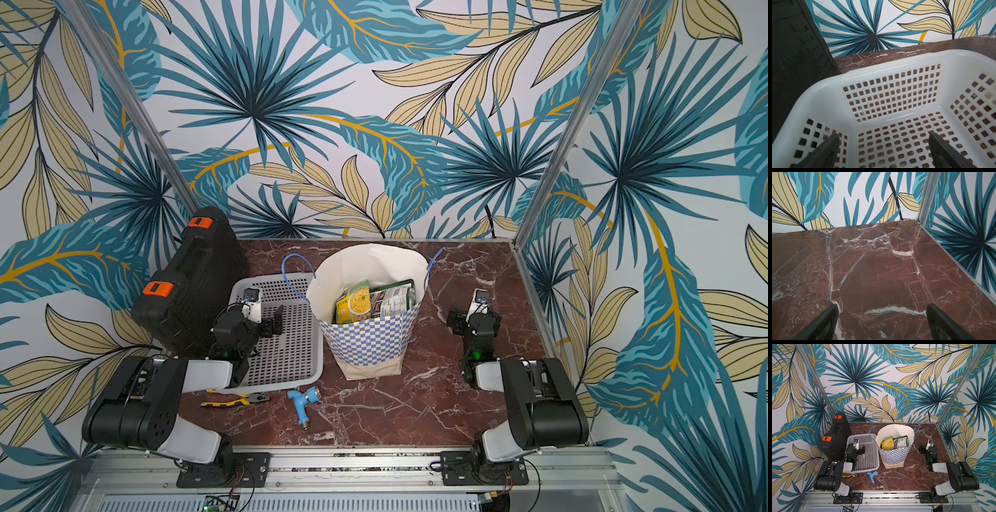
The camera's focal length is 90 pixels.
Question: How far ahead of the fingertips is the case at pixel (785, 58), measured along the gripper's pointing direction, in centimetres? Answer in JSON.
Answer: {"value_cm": 7.0}

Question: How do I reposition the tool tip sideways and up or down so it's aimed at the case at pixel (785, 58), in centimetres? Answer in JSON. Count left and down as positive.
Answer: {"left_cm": 13.7, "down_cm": -5.9}

